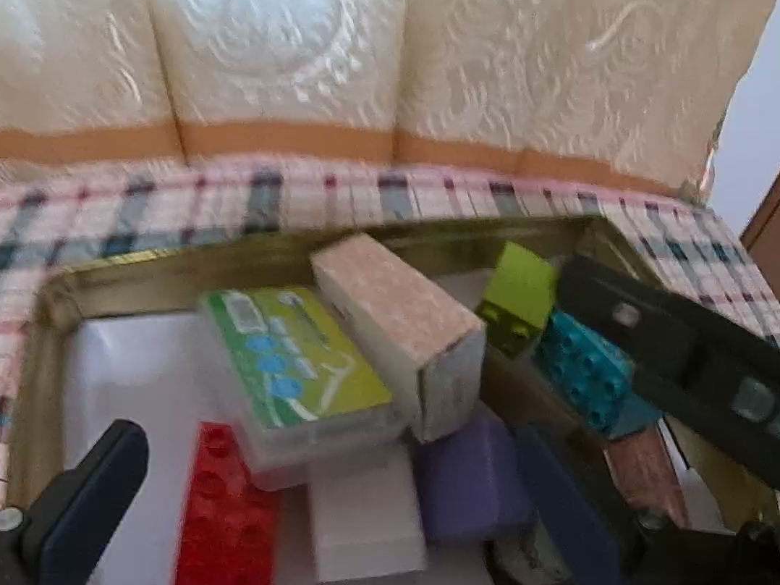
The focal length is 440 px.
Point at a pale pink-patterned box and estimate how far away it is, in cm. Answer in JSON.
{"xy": [401, 339], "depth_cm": 13.2}
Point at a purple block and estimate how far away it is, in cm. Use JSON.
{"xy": [473, 484], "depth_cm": 12.8}
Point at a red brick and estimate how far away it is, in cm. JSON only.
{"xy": [227, 528], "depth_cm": 12.5}
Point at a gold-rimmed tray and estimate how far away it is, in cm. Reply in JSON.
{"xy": [43, 354], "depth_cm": 14.5}
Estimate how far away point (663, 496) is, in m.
0.138
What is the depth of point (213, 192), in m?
0.271
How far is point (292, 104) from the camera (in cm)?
26.4
